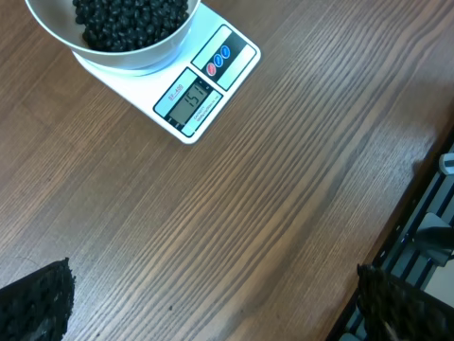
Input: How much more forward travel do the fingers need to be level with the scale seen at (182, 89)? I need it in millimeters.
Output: 291 millimeters ahead.
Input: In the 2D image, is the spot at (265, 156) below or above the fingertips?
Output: The spot at (265, 156) appears above the fingertips in the 2D image.
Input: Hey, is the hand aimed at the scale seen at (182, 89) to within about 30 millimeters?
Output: No
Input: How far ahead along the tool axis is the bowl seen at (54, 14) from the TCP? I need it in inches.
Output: Around 10.5 inches forward.
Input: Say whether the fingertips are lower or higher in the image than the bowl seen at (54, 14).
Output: The fingertips are lower in the image.
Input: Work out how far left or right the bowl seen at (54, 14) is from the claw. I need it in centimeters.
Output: About 16.7 centimeters left, I think.
